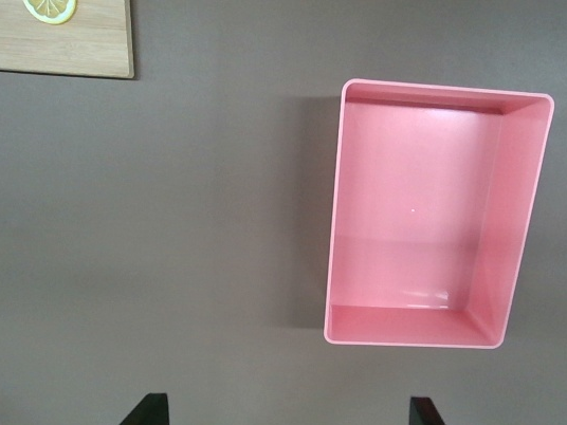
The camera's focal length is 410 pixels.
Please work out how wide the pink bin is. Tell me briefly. 10.0 in or so.
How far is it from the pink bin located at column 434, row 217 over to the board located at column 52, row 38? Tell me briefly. 21.2 in or so.
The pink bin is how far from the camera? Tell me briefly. Somewhere near 23.2 in.
